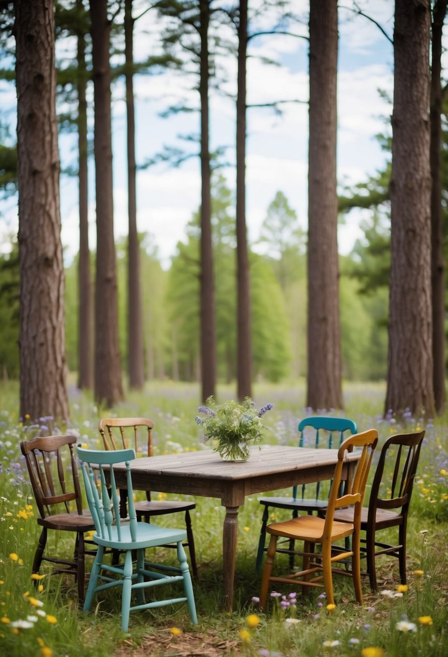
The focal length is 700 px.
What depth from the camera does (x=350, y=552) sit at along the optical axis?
4.94 m

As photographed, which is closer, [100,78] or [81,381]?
[100,78]

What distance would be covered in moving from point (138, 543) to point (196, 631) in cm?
71

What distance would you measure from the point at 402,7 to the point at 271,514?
6.90 metres

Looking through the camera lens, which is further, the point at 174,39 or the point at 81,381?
the point at 81,381

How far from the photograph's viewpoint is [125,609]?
4305 millimetres

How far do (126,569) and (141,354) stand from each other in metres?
13.7

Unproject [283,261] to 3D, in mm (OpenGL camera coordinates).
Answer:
(3665, 4078, -42656)

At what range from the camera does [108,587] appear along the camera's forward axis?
459cm

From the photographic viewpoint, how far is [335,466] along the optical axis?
5562 millimetres

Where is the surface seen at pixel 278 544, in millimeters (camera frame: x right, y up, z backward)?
(515, -2037, -6586)

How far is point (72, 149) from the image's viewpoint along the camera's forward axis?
1705 centimetres

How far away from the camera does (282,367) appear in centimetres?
3684

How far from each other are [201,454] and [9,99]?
769 centimetres

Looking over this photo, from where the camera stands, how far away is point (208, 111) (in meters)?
14.9

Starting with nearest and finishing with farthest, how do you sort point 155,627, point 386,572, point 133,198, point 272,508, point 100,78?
point 155,627
point 386,572
point 272,508
point 100,78
point 133,198

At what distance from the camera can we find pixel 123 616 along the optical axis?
4.30 metres

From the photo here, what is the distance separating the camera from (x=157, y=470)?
484 centimetres

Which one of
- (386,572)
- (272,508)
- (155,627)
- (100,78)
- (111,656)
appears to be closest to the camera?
(111,656)

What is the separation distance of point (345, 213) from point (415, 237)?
6.46m

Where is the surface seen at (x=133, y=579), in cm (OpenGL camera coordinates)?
(-72, -199, -554)

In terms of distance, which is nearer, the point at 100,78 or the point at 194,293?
the point at 100,78

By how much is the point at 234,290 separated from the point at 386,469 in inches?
963
